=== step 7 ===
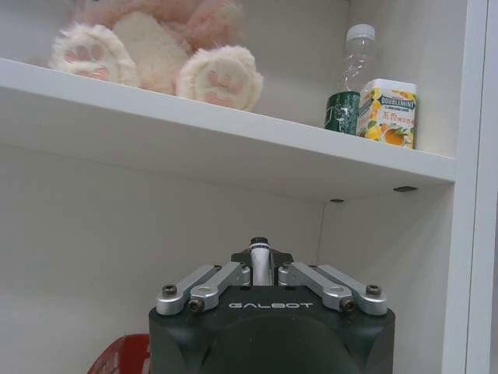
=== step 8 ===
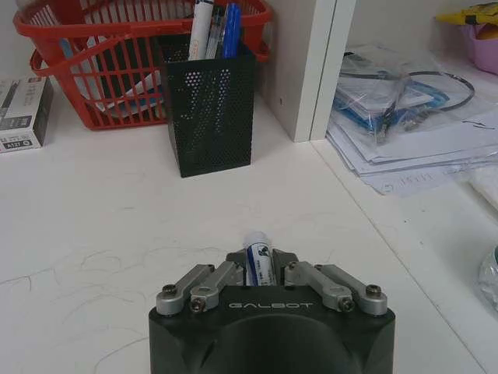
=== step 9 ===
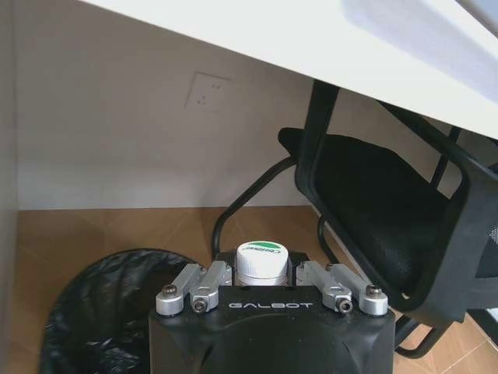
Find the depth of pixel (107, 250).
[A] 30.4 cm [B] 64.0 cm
B
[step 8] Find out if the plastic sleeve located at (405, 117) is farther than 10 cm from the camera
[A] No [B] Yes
B
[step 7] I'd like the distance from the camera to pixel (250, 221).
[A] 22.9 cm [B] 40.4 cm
B
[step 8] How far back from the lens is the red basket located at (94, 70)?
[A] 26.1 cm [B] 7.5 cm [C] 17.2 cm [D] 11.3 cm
A
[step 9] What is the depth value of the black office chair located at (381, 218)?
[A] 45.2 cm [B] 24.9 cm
A
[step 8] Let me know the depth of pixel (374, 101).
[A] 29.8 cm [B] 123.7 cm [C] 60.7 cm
A
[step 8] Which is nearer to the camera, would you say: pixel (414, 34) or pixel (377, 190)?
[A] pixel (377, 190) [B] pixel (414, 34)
A
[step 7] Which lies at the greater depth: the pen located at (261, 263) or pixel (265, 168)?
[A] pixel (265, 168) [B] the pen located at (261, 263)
A
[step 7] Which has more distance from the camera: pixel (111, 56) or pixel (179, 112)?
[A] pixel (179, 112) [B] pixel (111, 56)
B
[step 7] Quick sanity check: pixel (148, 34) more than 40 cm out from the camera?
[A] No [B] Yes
A
